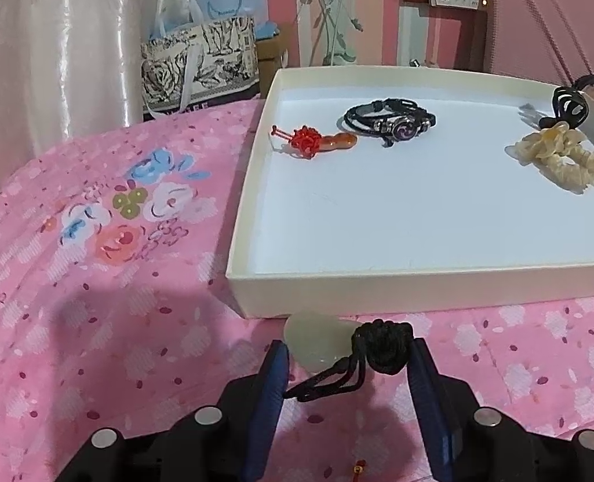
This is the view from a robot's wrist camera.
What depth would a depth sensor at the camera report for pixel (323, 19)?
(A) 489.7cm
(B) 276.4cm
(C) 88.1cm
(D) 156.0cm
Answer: C
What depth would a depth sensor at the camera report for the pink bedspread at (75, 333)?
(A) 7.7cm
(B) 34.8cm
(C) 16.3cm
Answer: C
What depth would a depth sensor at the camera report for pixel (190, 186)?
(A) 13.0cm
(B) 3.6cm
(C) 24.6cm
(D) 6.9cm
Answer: C
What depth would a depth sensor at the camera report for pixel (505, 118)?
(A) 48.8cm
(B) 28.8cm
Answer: B
